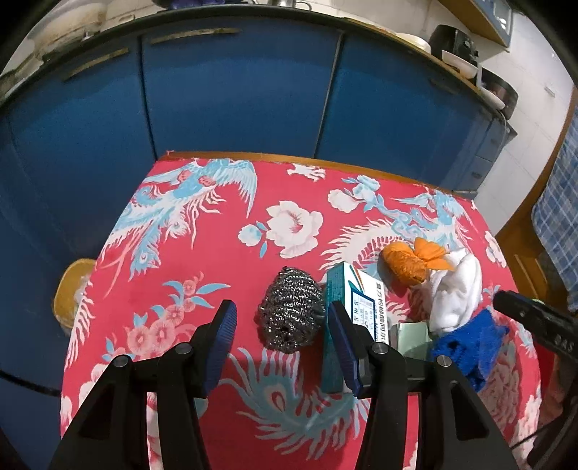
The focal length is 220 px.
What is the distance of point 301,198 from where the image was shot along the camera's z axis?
0.247 m

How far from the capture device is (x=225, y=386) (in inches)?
4.97

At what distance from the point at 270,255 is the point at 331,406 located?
5.28 inches

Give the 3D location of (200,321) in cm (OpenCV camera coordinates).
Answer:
(-6.3, 5.6, 15.2)

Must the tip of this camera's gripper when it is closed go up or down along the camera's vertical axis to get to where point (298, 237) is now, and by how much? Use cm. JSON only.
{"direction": "up", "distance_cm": 4.4}

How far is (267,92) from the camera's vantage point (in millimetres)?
363

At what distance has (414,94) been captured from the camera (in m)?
0.422

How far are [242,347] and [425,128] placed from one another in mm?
756

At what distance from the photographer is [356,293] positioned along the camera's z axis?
14.4 centimetres

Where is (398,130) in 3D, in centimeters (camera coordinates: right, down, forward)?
(32.9, -33.6, 52.0)

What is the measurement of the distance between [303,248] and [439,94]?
67.2cm

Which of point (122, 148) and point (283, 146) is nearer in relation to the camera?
point (122, 148)

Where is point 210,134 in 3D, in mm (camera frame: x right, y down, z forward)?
(-153, -232, 399)

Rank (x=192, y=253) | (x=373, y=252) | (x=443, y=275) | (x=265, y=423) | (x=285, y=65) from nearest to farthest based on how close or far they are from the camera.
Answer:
(x=265, y=423), (x=443, y=275), (x=192, y=253), (x=373, y=252), (x=285, y=65)

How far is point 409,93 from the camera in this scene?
1.378 feet

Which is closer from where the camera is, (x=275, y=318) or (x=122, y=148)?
(x=275, y=318)

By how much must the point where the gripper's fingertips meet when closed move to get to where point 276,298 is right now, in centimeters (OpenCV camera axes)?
(-0.5, -0.3, 0.3)

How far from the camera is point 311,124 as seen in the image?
0.453 m

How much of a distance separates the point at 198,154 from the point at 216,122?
151 mm

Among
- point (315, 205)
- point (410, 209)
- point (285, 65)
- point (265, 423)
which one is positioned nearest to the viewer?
point (265, 423)

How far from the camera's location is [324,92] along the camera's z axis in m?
0.392

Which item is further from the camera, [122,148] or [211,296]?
[122,148]

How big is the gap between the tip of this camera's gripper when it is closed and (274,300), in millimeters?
7

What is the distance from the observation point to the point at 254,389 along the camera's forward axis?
0.128 meters

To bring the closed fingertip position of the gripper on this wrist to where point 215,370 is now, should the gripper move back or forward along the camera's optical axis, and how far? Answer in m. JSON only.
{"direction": "back", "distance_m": 0.054}

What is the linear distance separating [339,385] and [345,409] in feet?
0.133

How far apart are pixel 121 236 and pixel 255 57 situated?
1.219 ft
